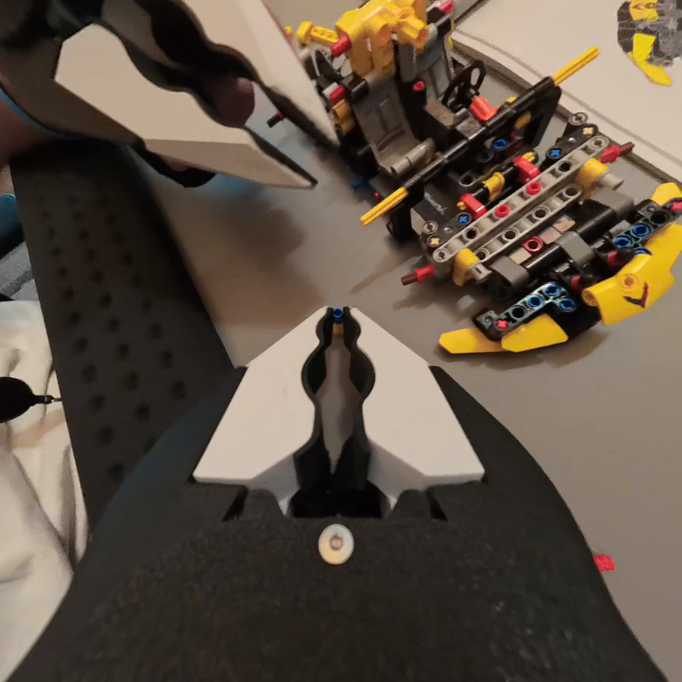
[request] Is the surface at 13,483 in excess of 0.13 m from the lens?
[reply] Yes
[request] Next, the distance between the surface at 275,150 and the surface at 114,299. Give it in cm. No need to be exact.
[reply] My estimate is 16 cm.
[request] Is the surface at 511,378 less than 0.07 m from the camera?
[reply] No
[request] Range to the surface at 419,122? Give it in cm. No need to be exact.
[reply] 15 cm from the camera.
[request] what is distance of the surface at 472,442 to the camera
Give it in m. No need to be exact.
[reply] Close to 0.07 m.
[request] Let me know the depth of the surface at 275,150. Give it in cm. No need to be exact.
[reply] The surface at 275,150 sits about 11 cm away.
